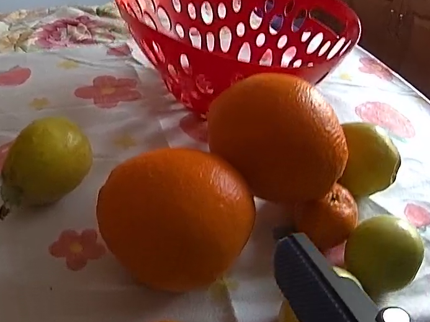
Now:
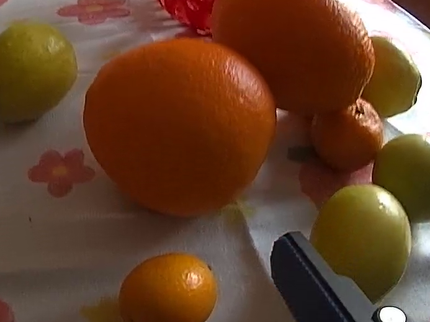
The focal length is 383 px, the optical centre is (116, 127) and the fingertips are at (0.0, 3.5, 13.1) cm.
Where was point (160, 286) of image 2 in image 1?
out of view
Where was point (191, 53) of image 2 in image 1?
[184, 164]
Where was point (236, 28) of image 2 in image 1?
[224, 134]
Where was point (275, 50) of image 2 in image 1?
[259, 152]
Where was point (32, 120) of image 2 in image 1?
[53, 202]
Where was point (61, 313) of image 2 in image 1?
out of view
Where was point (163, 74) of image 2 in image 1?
[160, 183]
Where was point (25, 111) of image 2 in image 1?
[47, 195]
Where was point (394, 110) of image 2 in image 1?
[374, 189]
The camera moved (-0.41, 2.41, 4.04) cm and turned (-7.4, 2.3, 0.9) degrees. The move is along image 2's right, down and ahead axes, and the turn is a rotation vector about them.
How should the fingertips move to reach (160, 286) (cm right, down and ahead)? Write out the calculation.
Match in image 1: out of view, so can't triangulate
Depth ~ 12.5 cm
Right of the camera ~ 1.6 cm
Down from the camera ~ 5.6 cm
Offset = (right, down, depth) - fingertips = (1.6, 5.6, 12.5) - (0.0, 3.5, 13.1) = (1.6, 2.1, -0.6) cm
If I closed now, would that point be between the fingertips? no
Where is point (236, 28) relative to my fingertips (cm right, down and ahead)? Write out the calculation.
Match in image 1: (224, 134)
Lens distortion: too large to triangulate
Depth ~ 17.7 cm
Right of the camera ~ 5.9 cm
Down from the camera ~ -4.9 cm
Offset = (right, down, depth) - fingertips = (5.9, -4.9, 17.7) - (0.0, 3.5, 13.1) = (5.9, -8.4, 4.6) cm
If I closed now, would that point be between the fingertips? no
